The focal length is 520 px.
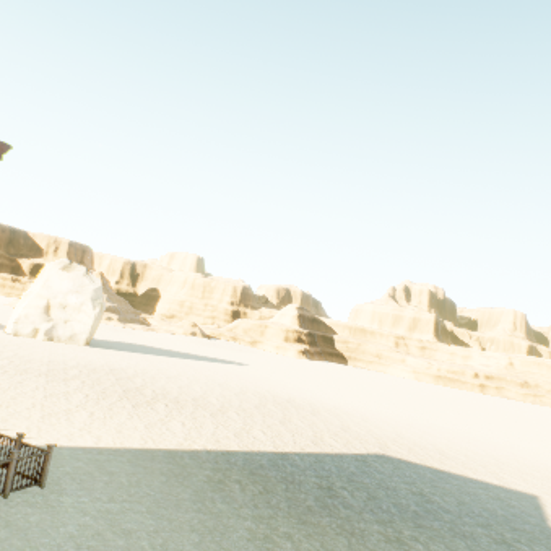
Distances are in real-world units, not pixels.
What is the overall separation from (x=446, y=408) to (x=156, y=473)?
42445mm

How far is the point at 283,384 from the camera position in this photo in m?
44.7

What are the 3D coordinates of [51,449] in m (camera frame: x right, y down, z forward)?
(-5.26, 4.14, 12.06)

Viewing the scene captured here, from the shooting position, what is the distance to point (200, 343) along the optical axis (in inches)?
2950

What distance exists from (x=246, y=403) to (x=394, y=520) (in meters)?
16.6

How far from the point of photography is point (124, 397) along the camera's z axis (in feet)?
82.2

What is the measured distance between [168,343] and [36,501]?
56688 millimetres

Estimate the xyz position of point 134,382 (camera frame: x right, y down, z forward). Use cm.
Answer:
(-822, 640, 3009)

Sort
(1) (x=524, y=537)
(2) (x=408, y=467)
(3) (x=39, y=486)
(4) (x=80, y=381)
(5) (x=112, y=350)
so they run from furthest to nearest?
(5) (x=112, y=350) → (4) (x=80, y=381) → (2) (x=408, y=467) → (1) (x=524, y=537) → (3) (x=39, y=486)

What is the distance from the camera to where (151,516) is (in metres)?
11.6

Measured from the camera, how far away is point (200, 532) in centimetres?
1118

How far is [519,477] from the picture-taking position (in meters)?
23.9

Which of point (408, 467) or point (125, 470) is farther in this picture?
point (408, 467)

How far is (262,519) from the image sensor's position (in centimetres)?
1261

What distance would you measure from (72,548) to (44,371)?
20708 millimetres

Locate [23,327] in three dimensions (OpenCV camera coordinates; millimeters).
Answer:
(-20769, 4517, 43001)

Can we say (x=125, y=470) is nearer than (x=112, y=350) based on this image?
Yes

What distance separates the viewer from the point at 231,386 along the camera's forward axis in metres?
37.0

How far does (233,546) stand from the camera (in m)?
10.7

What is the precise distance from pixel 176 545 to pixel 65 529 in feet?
7.26

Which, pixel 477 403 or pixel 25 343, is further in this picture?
pixel 477 403

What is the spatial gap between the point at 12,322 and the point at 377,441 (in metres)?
33.3

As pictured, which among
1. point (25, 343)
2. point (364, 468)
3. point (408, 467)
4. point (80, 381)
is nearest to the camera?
point (364, 468)
